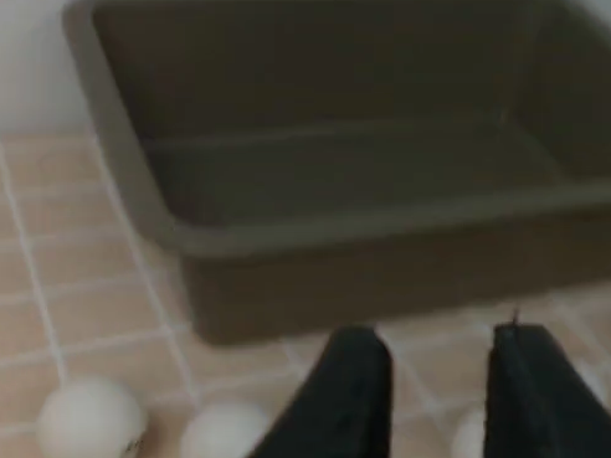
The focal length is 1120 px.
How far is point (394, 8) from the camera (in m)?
0.657
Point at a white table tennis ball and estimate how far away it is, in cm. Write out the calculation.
Position in the image: (91, 418)
Edges: (43, 404), (138, 451)
Size in pixels = sqrt((138 - 43)**2 + (451 - 404)**2) = 106 px
Physical size ~ 3.9 cm
Depth = focal length * physical size / size in pixels = 1120 * 3.9 / 106 = 41.2 cm
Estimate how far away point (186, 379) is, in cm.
48.2
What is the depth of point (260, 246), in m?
0.428
